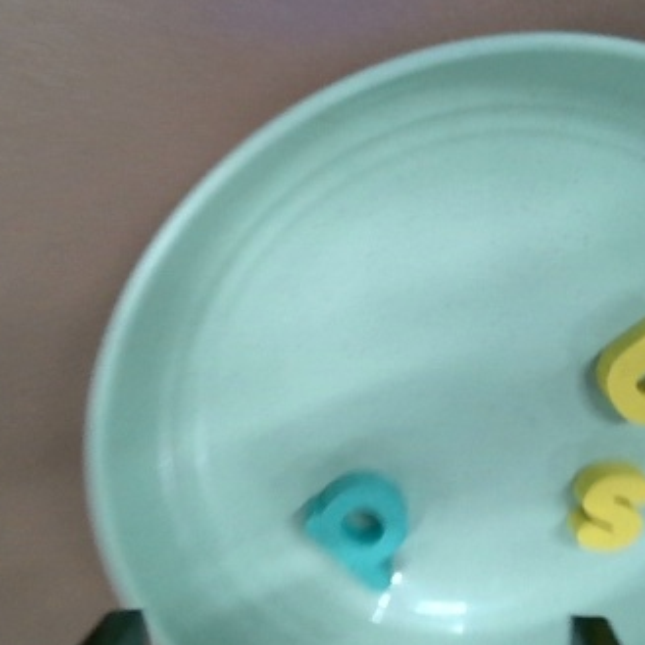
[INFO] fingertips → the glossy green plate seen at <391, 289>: 7.9cm
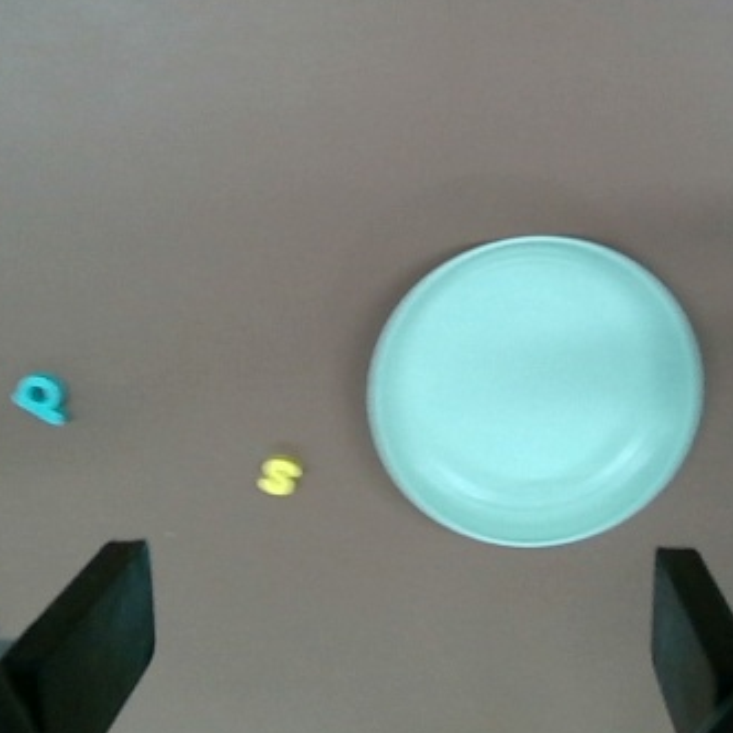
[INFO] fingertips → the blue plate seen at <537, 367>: 36.9cm
